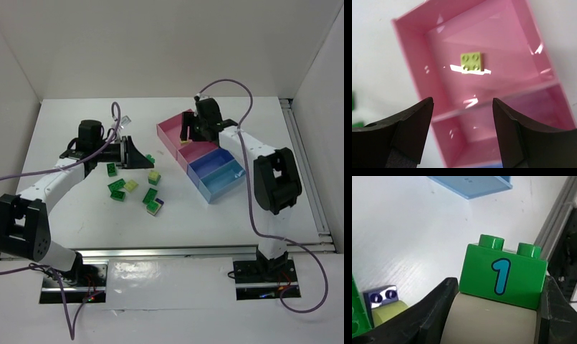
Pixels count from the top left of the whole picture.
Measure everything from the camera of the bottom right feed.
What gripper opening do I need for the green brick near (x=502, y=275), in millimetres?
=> It's about 19 mm across.
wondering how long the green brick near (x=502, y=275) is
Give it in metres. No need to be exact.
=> That's around 0.03 m.
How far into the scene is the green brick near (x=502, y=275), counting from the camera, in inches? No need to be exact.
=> I'd say 5 in.
